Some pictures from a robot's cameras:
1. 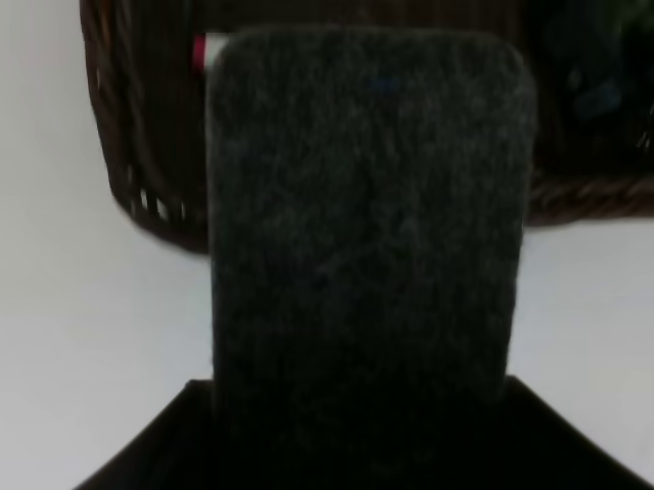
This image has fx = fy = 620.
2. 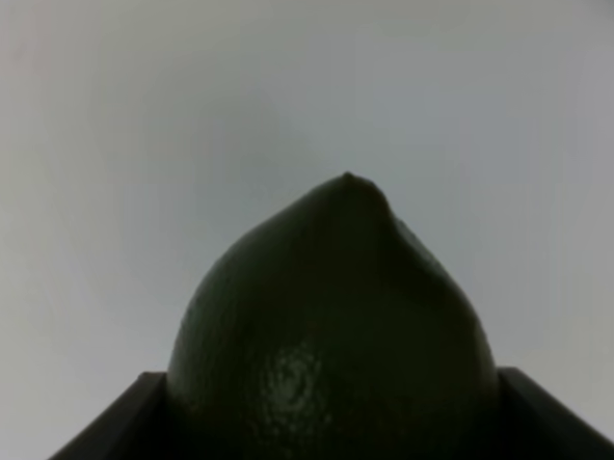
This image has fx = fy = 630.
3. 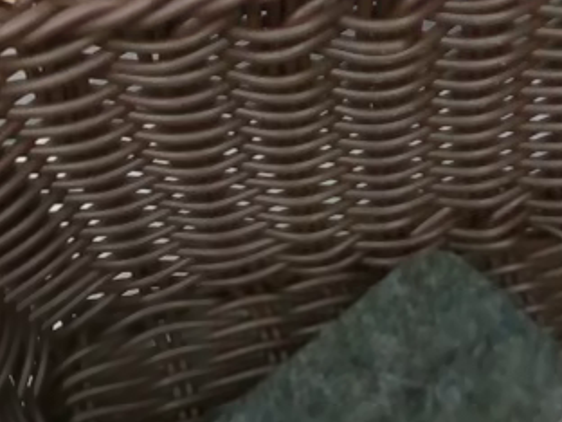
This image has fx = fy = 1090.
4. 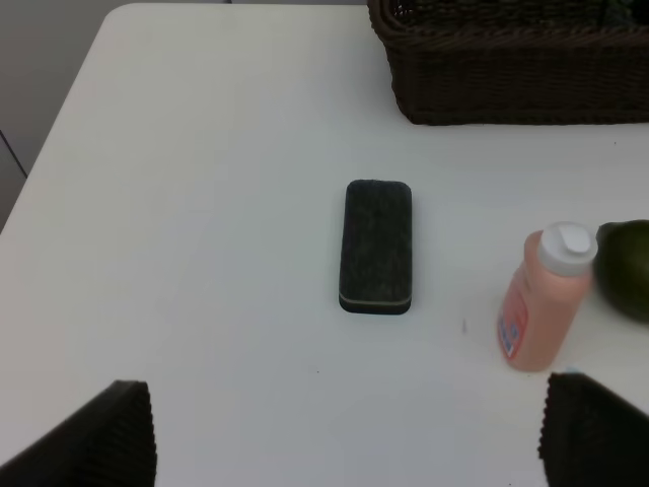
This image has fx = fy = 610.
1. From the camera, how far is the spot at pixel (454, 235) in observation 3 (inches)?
13.7 inches
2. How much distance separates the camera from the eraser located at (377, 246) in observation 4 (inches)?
14.9 inches
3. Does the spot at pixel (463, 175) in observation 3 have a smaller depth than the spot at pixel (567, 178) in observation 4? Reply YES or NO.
YES
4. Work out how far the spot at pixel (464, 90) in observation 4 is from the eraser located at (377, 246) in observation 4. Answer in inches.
5.3 inches
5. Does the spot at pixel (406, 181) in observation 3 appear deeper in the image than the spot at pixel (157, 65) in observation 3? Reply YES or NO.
YES
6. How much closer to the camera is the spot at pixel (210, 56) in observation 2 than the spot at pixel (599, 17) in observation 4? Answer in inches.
12.4 inches
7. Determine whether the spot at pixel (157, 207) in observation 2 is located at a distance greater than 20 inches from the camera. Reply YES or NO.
NO
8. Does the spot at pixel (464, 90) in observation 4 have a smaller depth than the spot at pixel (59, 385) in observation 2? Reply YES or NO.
NO
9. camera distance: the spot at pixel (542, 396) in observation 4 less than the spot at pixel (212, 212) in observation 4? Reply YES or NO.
YES
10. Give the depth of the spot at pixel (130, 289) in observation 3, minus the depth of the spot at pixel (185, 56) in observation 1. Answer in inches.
2.2 inches
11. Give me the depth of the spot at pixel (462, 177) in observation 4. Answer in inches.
16.7 inches
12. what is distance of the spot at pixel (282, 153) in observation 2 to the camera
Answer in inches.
8.3 inches
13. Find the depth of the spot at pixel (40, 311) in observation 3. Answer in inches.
13.3 inches
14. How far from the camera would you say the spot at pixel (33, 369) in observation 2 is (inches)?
8.0 inches
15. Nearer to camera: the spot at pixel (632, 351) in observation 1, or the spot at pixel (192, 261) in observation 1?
the spot at pixel (192, 261) in observation 1
